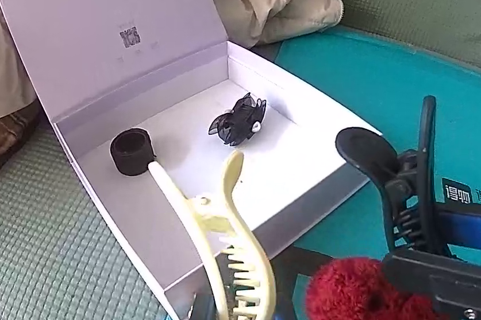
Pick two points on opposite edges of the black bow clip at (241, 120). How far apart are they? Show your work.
Physical span ≈ 7.4 cm
Edge pixels: (220, 138), (266, 101)
Apparent span = √((266 − 220)² + (138 − 101)²) = 59 px
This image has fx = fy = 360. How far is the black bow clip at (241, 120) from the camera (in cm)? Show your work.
Distance = focal length × physical span ÷ apparent span = 360 × 7.4 ÷ 59 = 45.2 cm
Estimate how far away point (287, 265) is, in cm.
34.2
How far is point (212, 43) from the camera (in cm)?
45.0
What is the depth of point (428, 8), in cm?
59.0
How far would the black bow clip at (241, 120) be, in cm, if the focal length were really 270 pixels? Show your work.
Distance = focal length × physical span ÷ apparent span = 270 × 7.4 ÷ 59 = 33.9 cm
